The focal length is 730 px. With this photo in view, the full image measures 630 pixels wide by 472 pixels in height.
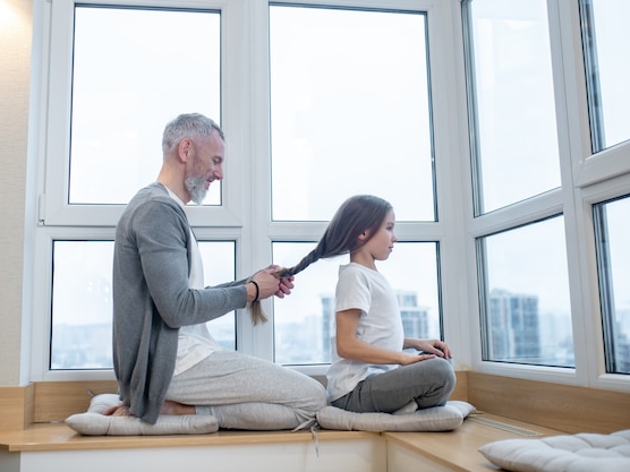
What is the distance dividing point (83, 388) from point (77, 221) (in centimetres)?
64

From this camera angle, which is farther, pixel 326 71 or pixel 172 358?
pixel 326 71

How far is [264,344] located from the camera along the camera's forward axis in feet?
9.37

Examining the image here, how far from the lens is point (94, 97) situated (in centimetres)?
298

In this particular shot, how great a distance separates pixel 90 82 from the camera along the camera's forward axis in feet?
9.78

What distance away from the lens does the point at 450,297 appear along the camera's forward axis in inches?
118

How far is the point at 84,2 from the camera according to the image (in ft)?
9.80

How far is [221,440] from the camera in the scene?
2.20 meters

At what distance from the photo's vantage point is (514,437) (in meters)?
2.14

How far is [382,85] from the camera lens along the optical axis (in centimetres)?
315

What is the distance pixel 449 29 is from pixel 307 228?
107 cm

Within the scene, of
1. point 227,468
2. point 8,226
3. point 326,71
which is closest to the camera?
point 227,468

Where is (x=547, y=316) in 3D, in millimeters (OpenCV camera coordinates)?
(772, 267, 2414)

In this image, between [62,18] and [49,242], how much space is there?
35.7 inches

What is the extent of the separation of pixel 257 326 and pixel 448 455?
3.85 ft

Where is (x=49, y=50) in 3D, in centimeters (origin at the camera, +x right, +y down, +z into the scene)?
(-106, -74, 292)

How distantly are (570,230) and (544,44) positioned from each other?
2.21ft

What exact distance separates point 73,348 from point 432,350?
1.37 m

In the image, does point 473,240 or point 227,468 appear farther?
point 473,240

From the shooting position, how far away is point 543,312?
2444mm

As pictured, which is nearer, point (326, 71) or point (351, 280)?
point (351, 280)

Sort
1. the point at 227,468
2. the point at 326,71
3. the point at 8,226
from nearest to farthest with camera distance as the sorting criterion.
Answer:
1. the point at 227,468
2. the point at 8,226
3. the point at 326,71

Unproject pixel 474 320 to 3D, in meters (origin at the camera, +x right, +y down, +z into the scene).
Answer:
(0.64, 0.34, 2.96)
